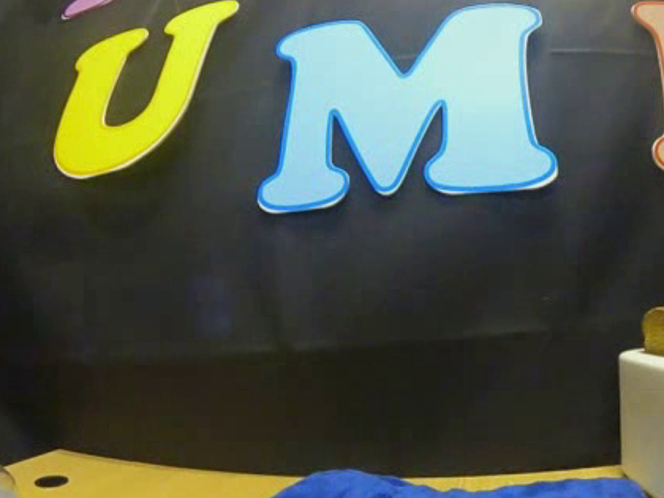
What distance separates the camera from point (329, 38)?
73.6 cm

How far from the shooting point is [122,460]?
0.717 metres

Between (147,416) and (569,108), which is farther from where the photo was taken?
(147,416)

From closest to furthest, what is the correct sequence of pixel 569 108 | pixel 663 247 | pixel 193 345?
pixel 663 247, pixel 569 108, pixel 193 345

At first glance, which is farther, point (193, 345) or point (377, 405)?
point (193, 345)

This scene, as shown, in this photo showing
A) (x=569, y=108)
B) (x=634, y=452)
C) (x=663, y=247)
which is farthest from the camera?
(x=569, y=108)

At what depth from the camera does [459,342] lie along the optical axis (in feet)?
1.950

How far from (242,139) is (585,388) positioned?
608 millimetres

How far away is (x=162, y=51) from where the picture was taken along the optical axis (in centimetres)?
77.9

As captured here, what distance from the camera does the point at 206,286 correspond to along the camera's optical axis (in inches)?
27.30

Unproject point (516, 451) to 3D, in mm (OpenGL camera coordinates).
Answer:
(217, -288, -557)

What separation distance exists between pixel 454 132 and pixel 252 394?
1.545 ft

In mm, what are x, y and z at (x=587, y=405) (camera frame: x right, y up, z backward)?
(307, -221, -539)

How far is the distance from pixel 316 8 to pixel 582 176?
1.753 ft

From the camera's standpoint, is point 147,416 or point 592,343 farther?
point 147,416

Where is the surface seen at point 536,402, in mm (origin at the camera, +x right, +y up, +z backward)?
(244, -215, -558)

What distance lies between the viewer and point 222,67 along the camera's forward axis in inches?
30.11

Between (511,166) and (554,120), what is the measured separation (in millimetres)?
97

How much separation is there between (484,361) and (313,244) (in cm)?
27.6

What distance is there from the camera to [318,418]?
0.634 meters

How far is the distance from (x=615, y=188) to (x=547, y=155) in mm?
102

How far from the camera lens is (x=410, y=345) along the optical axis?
0.611 metres

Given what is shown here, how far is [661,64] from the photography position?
0.592 m
